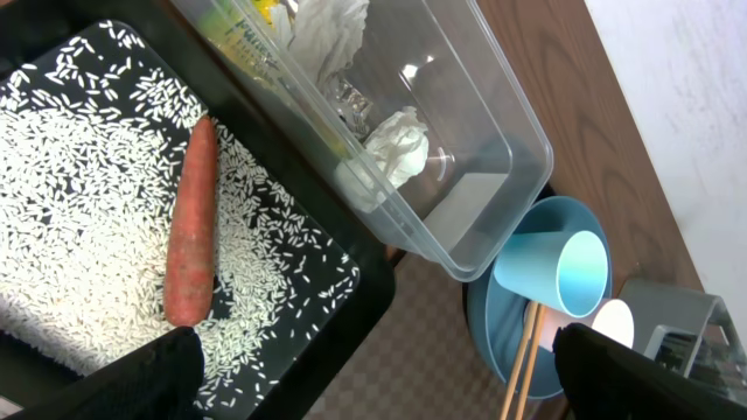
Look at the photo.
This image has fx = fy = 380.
Relative to my fingers, the orange carrot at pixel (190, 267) is on my left.
Moving straight along its axis, the tool tip reaches the level of the orange carrot after 11.7 cm.
